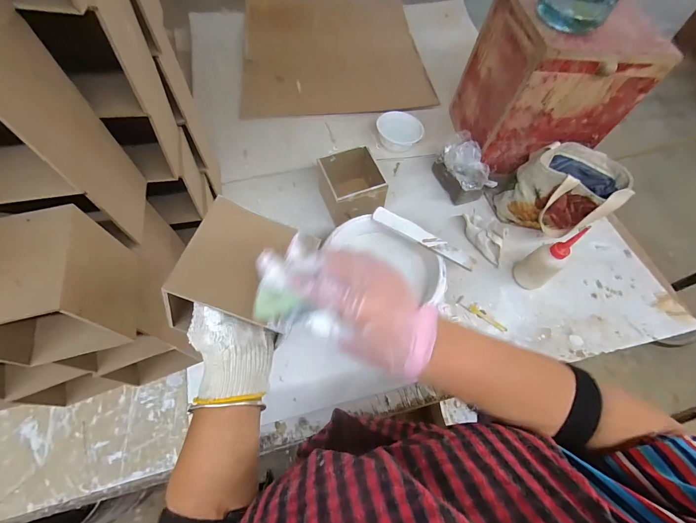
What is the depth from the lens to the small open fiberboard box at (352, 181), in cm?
69.8
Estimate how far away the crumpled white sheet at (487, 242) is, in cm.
69.6
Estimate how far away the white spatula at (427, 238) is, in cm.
59.7
